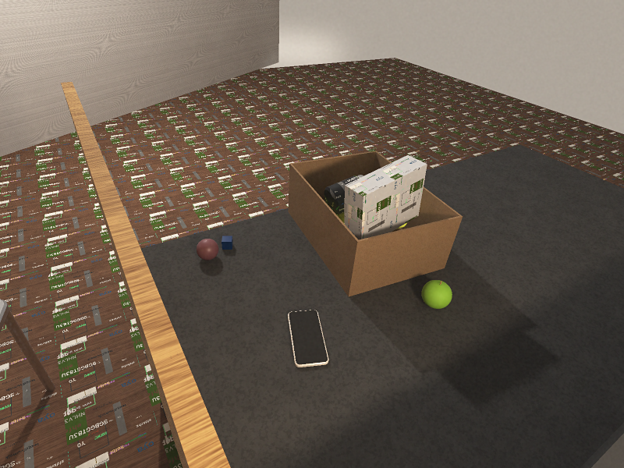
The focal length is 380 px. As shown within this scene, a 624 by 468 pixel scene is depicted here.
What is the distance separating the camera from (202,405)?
245mm

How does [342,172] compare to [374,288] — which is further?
[342,172]

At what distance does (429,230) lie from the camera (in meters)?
0.92

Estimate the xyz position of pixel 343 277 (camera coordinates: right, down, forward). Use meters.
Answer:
(0.077, 0.106, 0.938)

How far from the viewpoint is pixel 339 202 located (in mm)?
1058

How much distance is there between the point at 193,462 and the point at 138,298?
14.5 cm

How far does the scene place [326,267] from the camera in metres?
1.02

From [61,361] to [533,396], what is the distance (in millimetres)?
1646

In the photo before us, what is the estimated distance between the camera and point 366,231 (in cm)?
89.9

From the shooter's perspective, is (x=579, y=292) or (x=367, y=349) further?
(x=579, y=292)

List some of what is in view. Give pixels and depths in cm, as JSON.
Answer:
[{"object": "box", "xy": [384, 198], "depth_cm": 87.7}, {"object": "ball", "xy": [207, 249], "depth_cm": 97.7}, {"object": "block", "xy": [227, 242], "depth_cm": 103.9}, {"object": "phone", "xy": [307, 338], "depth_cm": 81.6}]

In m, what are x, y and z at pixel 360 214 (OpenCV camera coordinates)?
(0.109, -0.045, 0.858)

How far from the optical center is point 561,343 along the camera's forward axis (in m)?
0.86

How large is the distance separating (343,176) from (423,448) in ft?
2.63

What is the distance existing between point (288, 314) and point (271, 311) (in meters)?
0.04

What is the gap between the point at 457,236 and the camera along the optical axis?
1169 mm

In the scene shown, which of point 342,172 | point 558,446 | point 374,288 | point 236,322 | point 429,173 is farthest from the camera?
point 429,173

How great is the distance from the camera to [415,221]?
3.650 ft
